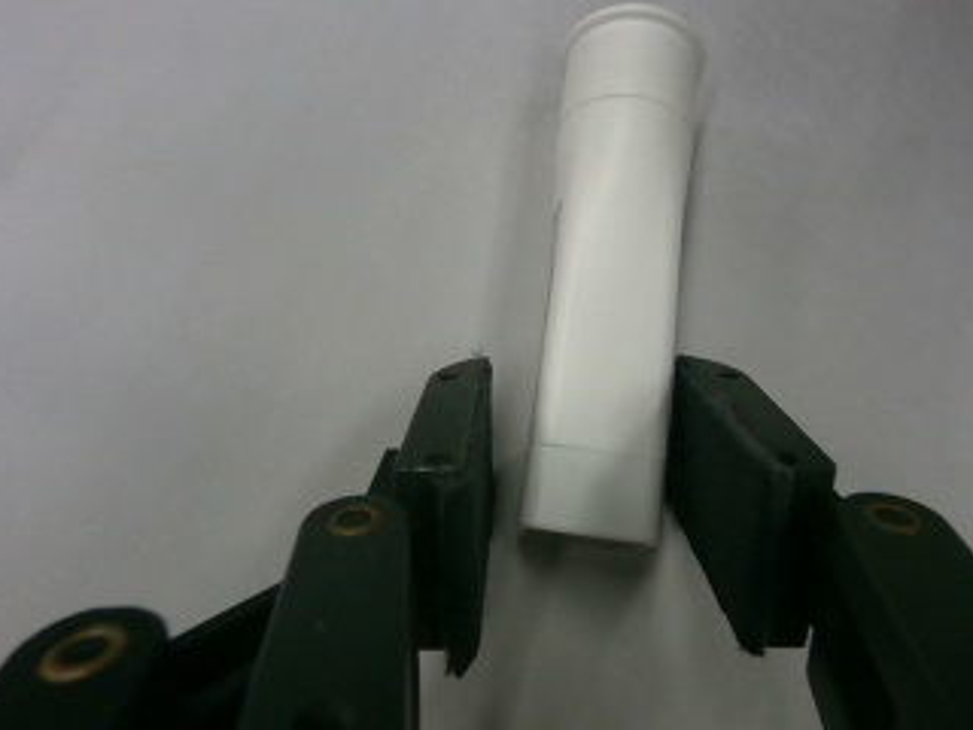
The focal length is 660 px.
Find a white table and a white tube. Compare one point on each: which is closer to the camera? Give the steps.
White table: pixel (110, 229), depth ≈ 12.8 cm
White tube: pixel (612, 287), depth ≈ 10.3 cm
Depths: 10.3 < 12.8
Answer: white tube
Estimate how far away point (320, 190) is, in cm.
13.2
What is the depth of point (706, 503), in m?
0.083
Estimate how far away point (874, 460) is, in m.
0.116
